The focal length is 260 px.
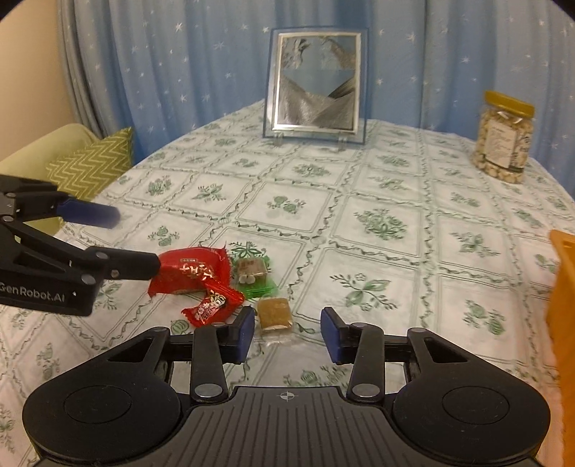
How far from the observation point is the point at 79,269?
0.105 m

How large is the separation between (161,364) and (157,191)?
0.331m

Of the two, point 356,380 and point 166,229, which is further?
point 166,229

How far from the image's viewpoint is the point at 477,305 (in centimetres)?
16.7

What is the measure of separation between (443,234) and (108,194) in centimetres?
46.2

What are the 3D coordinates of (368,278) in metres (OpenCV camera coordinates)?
(0.063, 0.023, 0.201)

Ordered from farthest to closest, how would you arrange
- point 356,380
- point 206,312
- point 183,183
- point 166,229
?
point 183,183 > point 166,229 > point 206,312 > point 356,380

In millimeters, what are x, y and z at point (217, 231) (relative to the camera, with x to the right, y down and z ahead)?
(-67, -17, 261)

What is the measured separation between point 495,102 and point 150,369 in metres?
0.493

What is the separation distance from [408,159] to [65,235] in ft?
1.707

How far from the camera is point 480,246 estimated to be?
0.701ft

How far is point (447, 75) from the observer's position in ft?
1.505

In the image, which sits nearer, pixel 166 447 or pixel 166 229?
pixel 166 447

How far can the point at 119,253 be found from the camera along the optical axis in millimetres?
138

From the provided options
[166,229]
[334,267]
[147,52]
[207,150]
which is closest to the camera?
[334,267]

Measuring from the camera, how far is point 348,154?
381mm

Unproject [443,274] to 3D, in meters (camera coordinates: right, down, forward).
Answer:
(0.129, 0.021, 0.195)

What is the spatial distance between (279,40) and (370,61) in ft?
0.838

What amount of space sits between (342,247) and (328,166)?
163 mm

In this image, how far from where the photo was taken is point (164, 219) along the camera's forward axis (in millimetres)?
286

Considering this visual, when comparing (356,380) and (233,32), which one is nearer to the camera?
(356,380)

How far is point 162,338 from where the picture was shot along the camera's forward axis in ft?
0.260

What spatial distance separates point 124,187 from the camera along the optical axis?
36.9 centimetres
